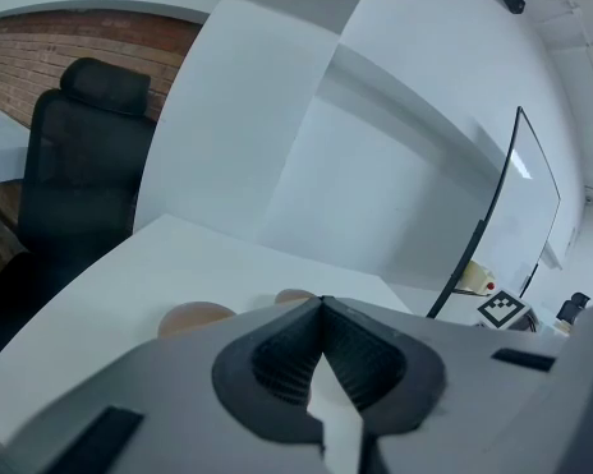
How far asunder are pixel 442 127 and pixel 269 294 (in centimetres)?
91.8

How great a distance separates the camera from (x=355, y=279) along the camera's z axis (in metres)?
0.653

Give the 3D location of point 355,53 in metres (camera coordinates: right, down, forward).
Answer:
(0.176, -0.573, 0.420)

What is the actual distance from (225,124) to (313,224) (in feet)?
1.634

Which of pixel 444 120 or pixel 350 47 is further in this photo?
pixel 444 120

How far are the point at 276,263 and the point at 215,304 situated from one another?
281mm

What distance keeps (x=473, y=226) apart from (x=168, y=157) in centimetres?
156.3

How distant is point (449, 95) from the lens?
0.490m

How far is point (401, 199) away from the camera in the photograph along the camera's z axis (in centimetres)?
79.9

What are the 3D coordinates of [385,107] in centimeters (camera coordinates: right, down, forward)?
(36.1, -52.4, 62.8)

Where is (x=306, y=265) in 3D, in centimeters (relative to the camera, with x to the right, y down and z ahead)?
(2.9, 8.9, 60.9)

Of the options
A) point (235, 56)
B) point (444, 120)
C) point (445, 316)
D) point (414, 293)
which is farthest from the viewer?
point (445, 316)

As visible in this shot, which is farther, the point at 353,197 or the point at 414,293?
the point at 414,293

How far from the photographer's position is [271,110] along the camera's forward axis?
462 millimetres

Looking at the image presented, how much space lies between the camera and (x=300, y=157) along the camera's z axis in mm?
683

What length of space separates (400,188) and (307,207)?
1.438 ft

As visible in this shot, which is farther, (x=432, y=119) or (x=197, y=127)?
(x=432, y=119)

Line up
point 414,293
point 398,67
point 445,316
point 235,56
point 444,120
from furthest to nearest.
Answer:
point 445,316
point 414,293
point 444,120
point 398,67
point 235,56

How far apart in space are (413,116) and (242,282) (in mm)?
909

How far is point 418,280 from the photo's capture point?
3.333ft

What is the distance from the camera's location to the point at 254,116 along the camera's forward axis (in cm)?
46.5

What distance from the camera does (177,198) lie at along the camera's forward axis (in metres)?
0.528

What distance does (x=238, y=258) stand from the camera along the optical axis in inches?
19.38
